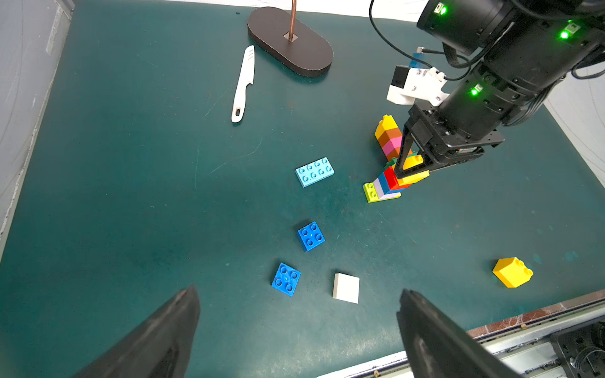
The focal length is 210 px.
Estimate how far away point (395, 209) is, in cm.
37.8
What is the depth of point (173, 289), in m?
0.284
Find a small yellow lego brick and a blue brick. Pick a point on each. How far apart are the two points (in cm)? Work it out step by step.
Small yellow lego brick: pixel (511, 271), depth ≈ 34.2 cm
Blue brick: pixel (286, 278), depth ≈ 30.0 cm
Offset across the image ≈ 36.1 cm
Depth offset = 34.2 - 30.0 = 4.2 cm
Distance = sqrt(offset across the image^2 + depth offset^2) = sqrt(36.1^2 + 4.2^2) = 36.3 cm
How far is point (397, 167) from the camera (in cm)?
30.5
